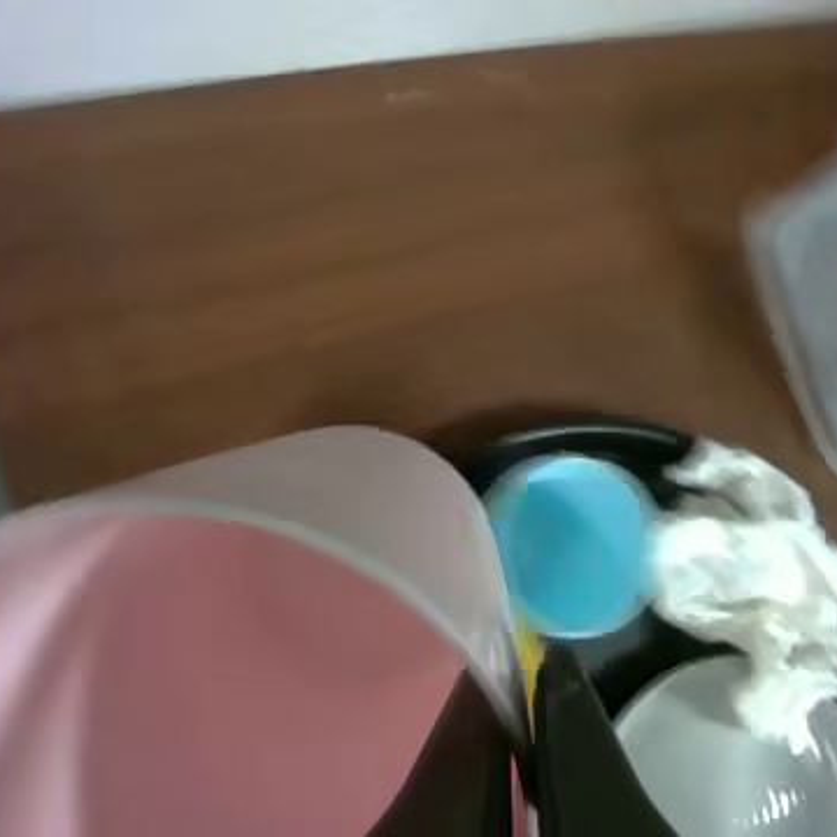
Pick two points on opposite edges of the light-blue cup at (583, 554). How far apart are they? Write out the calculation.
Physical size ≈ 7.9 cm
Edges: (557, 456), (604, 633)
Apparent size = √((604 - 557)² + (633 - 456)²) = 183 px
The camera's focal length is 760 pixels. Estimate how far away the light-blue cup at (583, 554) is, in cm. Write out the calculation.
Distance = focal length · physical size / apparent size = 760 · 7.9 / 183 = 32.8 cm
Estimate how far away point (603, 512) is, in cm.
33.9
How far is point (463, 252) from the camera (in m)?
0.43
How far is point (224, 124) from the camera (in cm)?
39.6
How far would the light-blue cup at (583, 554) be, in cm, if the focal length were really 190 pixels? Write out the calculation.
Distance = focal length · physical size / apparent size = 190 · 7.9 / 183 = 8.2 cm
